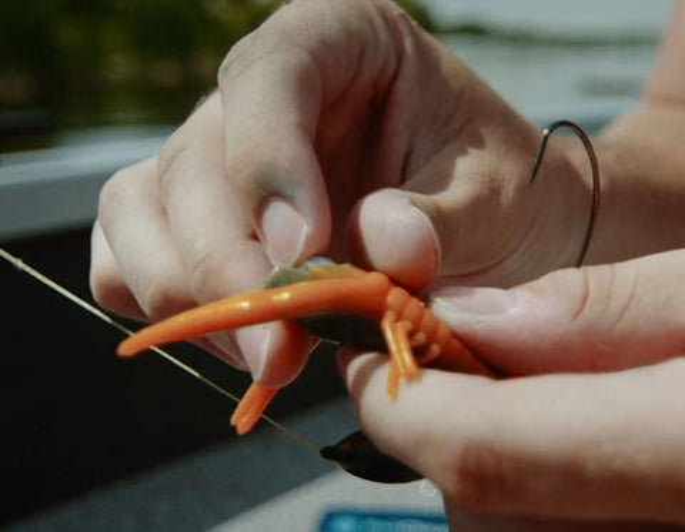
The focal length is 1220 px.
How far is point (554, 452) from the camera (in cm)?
17.9
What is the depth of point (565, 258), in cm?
28.7
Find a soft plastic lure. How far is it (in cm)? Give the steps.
Location: (326, 318)
Edges: (123, 341), (451, 330)
Span in pixels = sqrt((451 - 123)**2 + (341 - 330)**2) = 328 px
Actual span ~ 5.3 cm
Depth = focal length * actual span / span in pixels = 1220 * 5.3 / 328 = 19.7 cm
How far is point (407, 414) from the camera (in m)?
0.19
